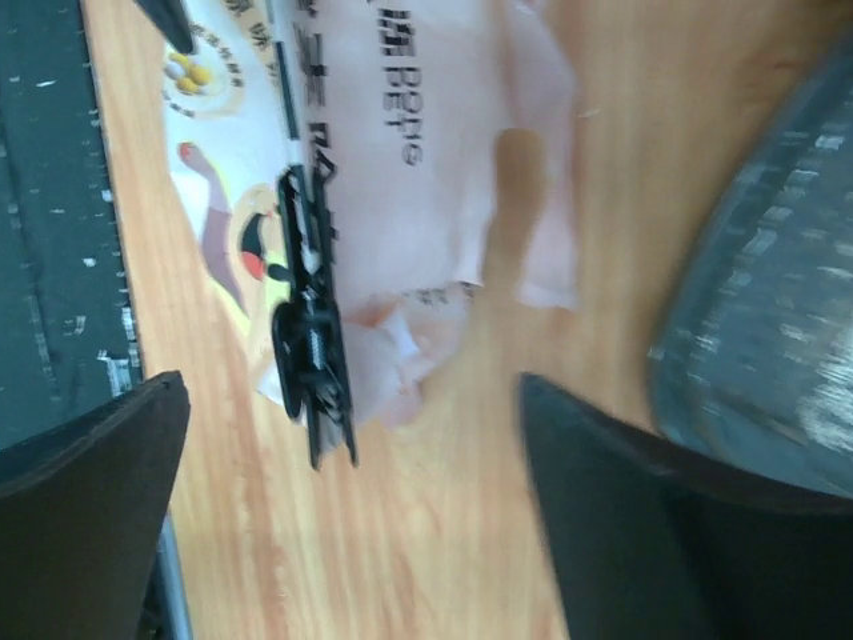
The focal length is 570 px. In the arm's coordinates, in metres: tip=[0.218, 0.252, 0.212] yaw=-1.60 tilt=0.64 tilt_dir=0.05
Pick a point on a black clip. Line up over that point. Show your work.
Black clip: pixel (305, 316)
Spot straight below the gripper: (340, 353)
Offset right in the image: about -0.010 m
Offset up in the image: about 0.012 m
Image right, in the arm's axes = (cos(yaw), sin(yaw)) = (cos(-1.60), sin(-1.60)) = (-0.029, -1.000)
Image up, in the arm's axes = (-sin(yaw), cos(yaw)) = (1.000, -0.029)
Move = offset right * image right + offset up * image up = -0.010 * (-0.029, -1.000) + 0.012 * (1.000, -0.029) = (0.012, 0.010) m
New position = tip + move = (0.218, 0.252) + (0.012, 0.010) = (0.230, 0.262) m
Length of the move = sqrt(0.012^2 + 0.010^2) = 0.016 m
Lined up before the move (within 0.02 m)? 0.016 < 0.02, so yes
